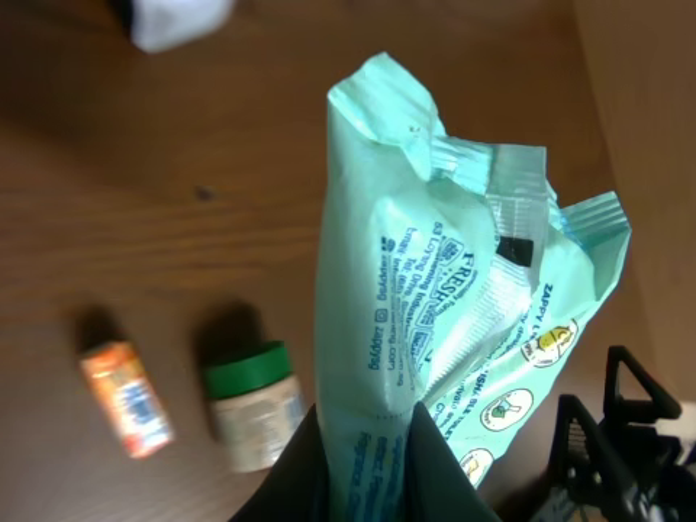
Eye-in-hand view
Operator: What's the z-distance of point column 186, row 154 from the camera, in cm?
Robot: 39.8
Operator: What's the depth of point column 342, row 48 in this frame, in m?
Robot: 0.515
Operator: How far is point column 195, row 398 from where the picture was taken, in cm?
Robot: 38.1
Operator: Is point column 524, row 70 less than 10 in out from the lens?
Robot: no
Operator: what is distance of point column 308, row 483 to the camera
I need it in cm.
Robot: 6.4
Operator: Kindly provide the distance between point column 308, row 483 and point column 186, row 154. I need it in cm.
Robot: 37.9
